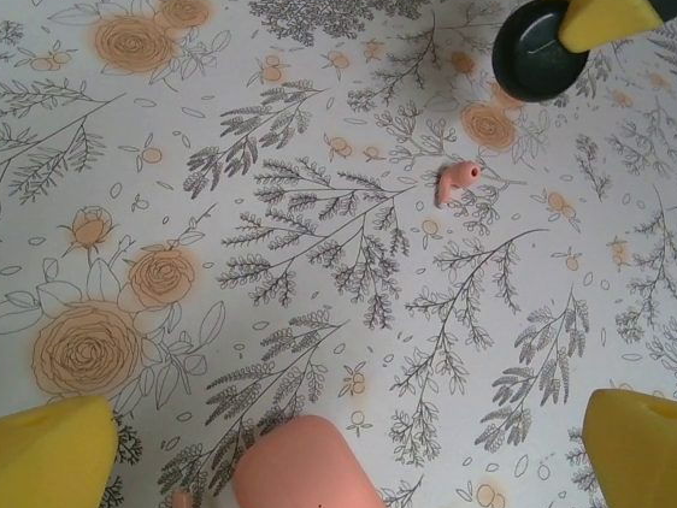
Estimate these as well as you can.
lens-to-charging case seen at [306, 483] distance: 16.8 cm.
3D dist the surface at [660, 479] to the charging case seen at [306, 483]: 12.2 cm.
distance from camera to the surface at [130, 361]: 18.9 cm.
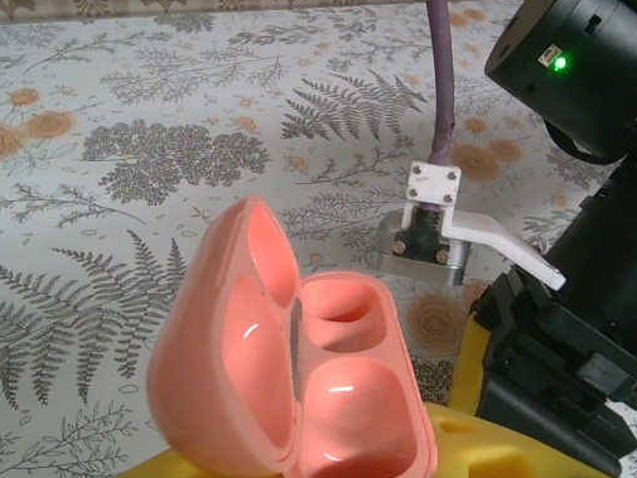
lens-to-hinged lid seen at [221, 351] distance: 5.8 cm.
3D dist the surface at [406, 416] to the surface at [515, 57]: 14.3 cm.
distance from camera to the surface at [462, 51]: 54.5 cm.
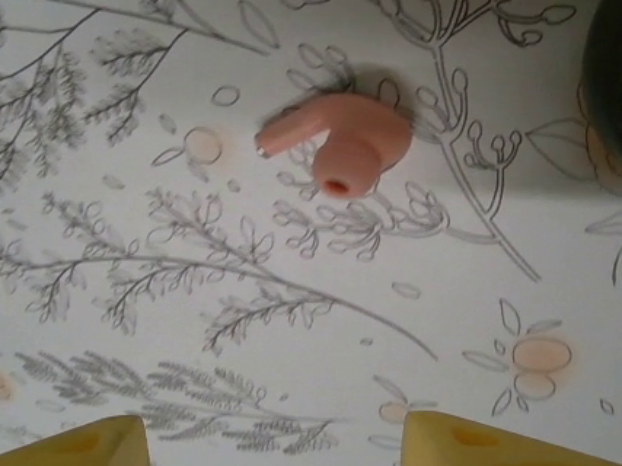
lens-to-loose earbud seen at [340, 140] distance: 10.7 cm.
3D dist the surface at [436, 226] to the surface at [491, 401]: 5.3 cm.
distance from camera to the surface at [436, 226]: 12.8 cm.
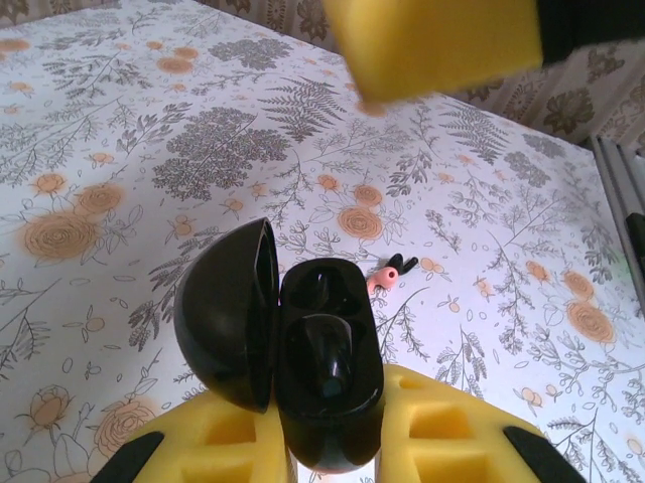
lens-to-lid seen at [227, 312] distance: 6.4 cm.
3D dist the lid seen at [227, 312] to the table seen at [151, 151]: 32.0 cm.
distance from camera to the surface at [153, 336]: 22.6 cm.
